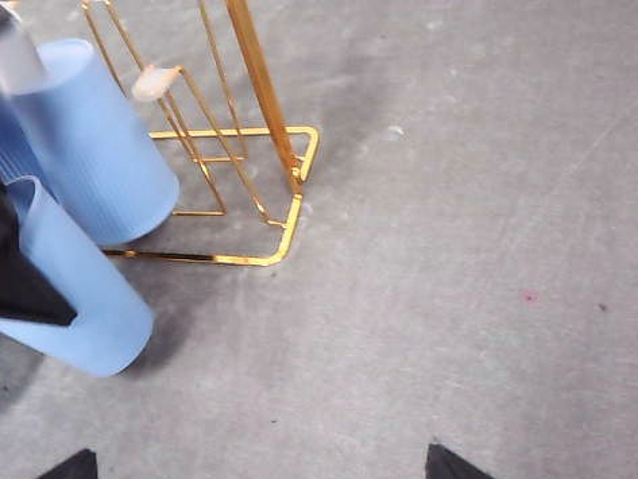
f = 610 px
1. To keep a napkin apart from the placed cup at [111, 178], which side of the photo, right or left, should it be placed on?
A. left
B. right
B
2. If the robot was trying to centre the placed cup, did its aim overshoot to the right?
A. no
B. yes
B
